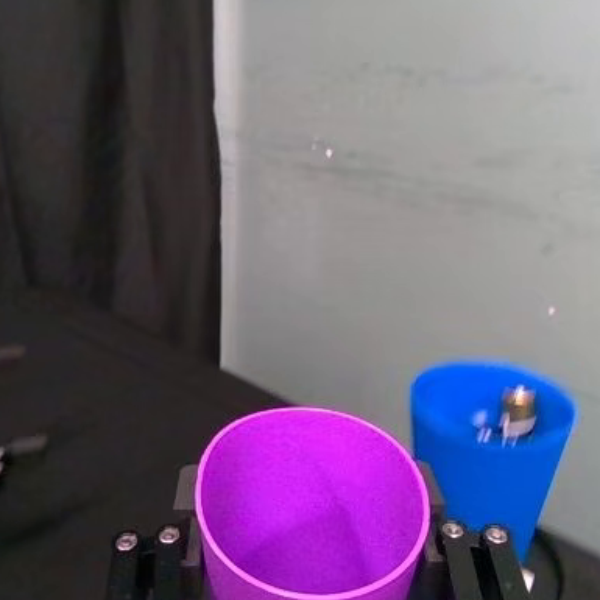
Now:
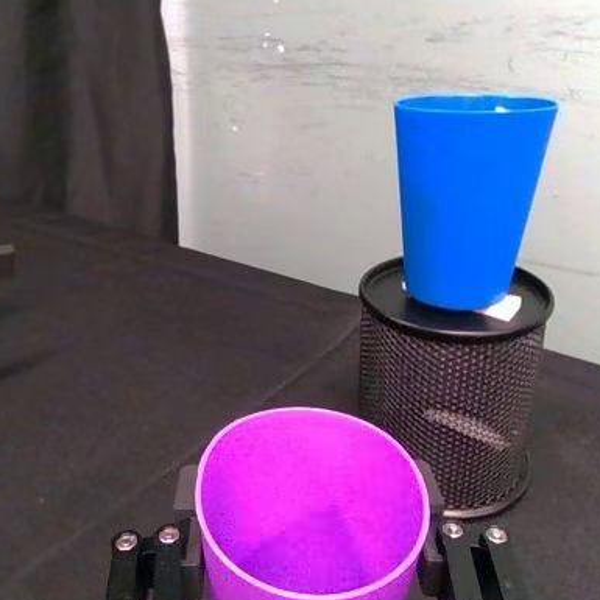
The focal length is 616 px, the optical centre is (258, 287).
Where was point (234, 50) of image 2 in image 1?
[283, 149]
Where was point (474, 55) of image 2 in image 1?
[521, 182]
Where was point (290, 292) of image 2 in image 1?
hidden
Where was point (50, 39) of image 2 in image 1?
[107, 138]
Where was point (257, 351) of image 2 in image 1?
hidden
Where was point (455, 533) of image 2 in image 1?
on the gripper
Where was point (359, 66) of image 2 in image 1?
[405, 178]
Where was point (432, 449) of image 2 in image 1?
out of view
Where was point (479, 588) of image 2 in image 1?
on the gripper
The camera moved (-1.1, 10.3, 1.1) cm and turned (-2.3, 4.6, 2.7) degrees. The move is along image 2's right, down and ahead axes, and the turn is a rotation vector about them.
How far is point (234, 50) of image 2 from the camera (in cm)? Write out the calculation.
Match in image 1: (283, 149)
Lens distortion: small
Corrected for the turn = (283, 149) rotated by (2.3, -4.6, -2.7) degrees = (226, 123)
Shift in y = 123 - 50 = 73 px
Pixels from centre = 123 - 287 = -164 px
Depth = (focal length * move down - pixels from centre * move ahead) / shift = (616 * 10.3 - (-164) * 1.1) / 73 = (6344.8 - (-180.4)) / 73 = 6525.2 / 73 = 89.4 cm
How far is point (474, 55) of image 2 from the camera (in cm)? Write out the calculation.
Match in image 1: (521, 182)
Lens distortion: small
Corrected for the turn = (521, 182) rotated by (2.3, -4.6, -2.7) degrees = (461, 149)
Shift in y = 149 - 55 = 94 px
Pixels from centre = 149 - 287 = -138 px
Depth = (focal length * move down - pixels from centre * move ahead) / shift = (616 * 10.3 - (-138) * 1.1) / 94 = (6344.8 - (-151.8)) / 94 = 6496.6 / 94 = 69.1 cm
